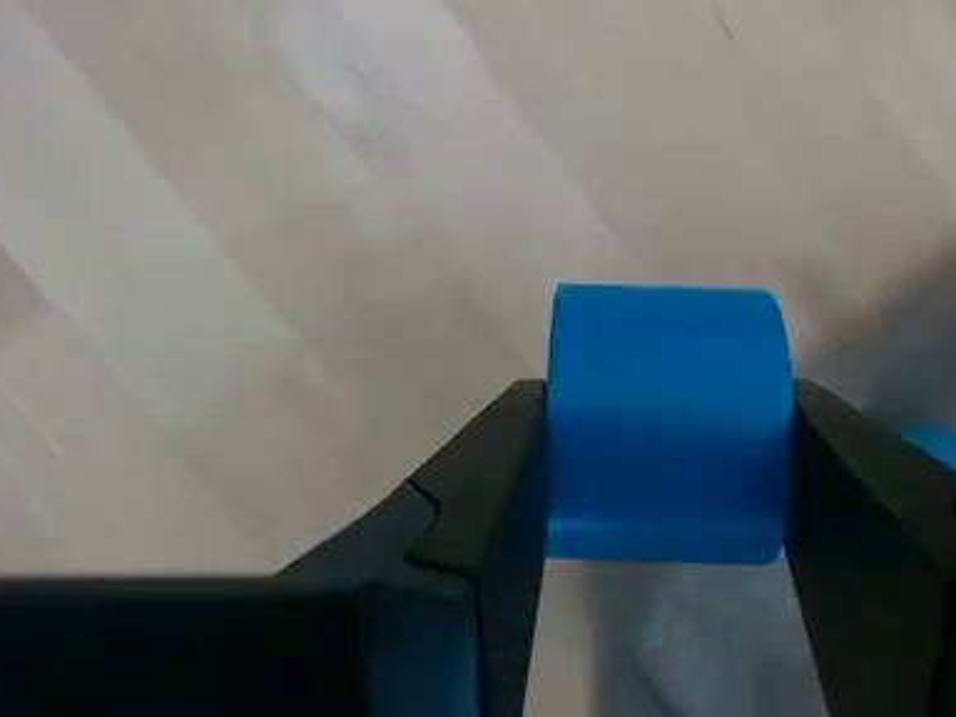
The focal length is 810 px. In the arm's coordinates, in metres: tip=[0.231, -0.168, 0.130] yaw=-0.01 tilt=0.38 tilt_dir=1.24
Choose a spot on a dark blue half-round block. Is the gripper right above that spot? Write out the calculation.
Dark blue half-round block: at (668, 407)
Where the gripper would land: (666, 412)
Error right in the picture ~ -0.003 m
Error up in the picture ~ 0.003 m
Picture right, in the arm's axes = (cos(yaw), sin(yaw)) = (cos(-0.01), sin(-0.01)) = (1.000, -0.010)
Picture up, in the arm's axes = (-sin(yaw), cos(yaw)) = (0.010, 1.000)
Move = error right * picture right + error up * picture up = -0.003 * (1.000, -0.010) + 0.003 * (0.010, 1.000) = (-0.003, 0.003) m
New position = tip + move = (0.231, -0.168) + (-0.003, 0.003) = (0.228, -0.165) m
Length of the move = sqrt((-0.003)**2 + 0.003**2) = 0.004 m
Lined up (within 0.02 m)? 0.004 < 0.02, so yes
